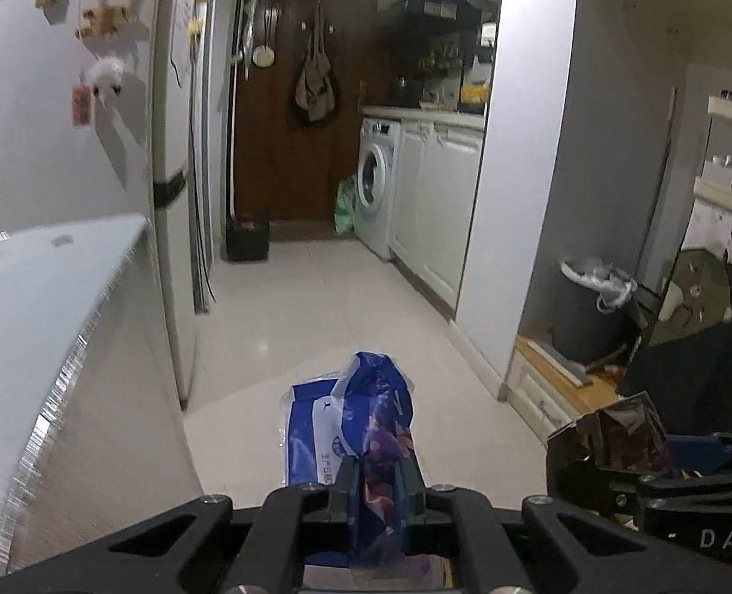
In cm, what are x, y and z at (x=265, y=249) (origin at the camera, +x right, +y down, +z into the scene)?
(-58.7, -28.9, 257.3)

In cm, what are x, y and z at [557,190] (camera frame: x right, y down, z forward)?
(55.7, -33.0, 121.0)

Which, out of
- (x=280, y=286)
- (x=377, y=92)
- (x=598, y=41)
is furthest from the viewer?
(x=377, y=92)

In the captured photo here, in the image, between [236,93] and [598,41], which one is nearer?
[598,41]

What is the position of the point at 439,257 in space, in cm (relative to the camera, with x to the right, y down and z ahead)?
(33.6, -18.5, 203.4)

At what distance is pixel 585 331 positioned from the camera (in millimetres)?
1217

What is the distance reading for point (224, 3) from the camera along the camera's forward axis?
226.6cm

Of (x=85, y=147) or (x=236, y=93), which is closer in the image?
(x=85, y=147)

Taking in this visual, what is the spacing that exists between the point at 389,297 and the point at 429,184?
0.598m

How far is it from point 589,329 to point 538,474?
0.457 m

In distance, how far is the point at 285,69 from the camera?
281.6cm

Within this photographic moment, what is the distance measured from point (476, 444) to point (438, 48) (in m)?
2.694

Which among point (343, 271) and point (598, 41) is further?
point (343, 271)

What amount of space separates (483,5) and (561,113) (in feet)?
2.987

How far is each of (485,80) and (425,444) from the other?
206.1 centimetres

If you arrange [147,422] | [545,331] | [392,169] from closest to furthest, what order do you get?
[147,422]
[545,331]
[392,169]

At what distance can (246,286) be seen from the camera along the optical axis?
2.251m

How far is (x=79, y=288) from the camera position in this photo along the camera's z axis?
32.1 cm

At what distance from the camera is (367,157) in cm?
279.7

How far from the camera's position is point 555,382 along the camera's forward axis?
1217 mm

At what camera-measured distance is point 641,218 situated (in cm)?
122.1

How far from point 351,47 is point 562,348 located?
104.92 inches

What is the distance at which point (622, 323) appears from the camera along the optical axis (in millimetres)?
1216
